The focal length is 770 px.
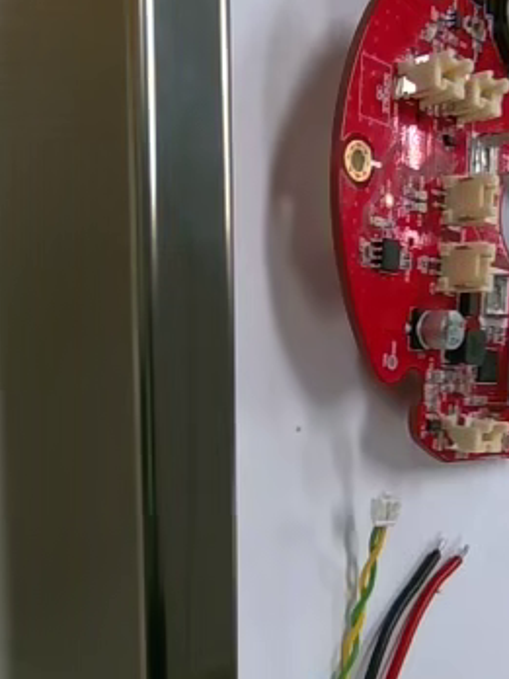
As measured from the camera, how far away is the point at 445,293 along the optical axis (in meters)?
0.137

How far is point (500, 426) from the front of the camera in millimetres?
147

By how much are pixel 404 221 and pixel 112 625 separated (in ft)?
0.268

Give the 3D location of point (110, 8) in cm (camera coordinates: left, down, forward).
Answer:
(2.3, -5.2, 12.2)

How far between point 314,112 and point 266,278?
32 mm

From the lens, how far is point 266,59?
144mm

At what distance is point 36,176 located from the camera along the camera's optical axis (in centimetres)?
11.5

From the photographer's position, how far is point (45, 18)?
0.116 metres

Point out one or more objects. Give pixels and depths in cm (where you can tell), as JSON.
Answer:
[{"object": "metal tray", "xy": [182, 254]}, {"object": "circuit board", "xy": [478, 196], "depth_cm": 13.3}]

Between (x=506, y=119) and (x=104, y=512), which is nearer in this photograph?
(x=104, y=512)

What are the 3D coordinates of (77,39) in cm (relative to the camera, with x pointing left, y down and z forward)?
(2.7, -4.6, 11.9)

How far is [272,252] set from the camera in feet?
0.468

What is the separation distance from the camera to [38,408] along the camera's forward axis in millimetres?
115

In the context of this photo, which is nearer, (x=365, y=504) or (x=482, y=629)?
(x=365, y=504)

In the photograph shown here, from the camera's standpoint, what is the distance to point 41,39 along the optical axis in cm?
11.6

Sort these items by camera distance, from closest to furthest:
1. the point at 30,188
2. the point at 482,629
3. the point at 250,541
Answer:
the point at 30,188 < the point at 250,541 < the point at 482,629

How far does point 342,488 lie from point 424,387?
0.030 meters
